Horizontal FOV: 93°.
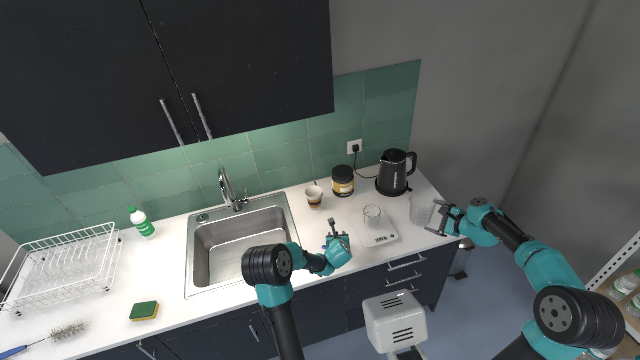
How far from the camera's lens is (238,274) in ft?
5.11

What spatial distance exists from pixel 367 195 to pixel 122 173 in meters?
1.20

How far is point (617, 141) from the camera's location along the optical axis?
1.60 metres

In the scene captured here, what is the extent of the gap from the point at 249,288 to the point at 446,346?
4.494 ft

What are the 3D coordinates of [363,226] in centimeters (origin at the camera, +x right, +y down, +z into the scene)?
(21.1, 22.6, 148.3)

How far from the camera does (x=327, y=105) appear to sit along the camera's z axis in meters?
1.12

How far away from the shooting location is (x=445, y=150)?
76.64 inches

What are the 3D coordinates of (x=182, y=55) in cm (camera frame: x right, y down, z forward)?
(-39.6, -35.9, 88.0)

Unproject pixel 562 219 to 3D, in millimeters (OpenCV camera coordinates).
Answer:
(1612, 263, 2030)

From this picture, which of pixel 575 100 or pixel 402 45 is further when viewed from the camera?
pixel 575 100

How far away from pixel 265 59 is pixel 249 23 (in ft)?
0.36

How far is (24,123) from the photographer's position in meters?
0.88

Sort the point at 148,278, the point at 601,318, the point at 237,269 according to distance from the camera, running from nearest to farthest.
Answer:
the point at 601,318
the point at 148,278
the point at 237,269

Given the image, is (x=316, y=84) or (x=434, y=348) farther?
(x=434, y=348)

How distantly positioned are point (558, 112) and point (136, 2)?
222.1 centimetres

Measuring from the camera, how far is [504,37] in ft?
5.05

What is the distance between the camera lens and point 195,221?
5.303ft

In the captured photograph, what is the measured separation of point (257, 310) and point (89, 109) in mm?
1030

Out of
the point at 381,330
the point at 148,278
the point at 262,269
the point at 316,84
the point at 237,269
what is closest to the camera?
the point at 381,330

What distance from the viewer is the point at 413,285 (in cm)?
171.1

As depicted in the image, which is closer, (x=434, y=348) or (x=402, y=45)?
(x=402, y=45)

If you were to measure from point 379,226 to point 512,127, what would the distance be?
48.53 inches

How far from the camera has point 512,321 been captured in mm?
1983
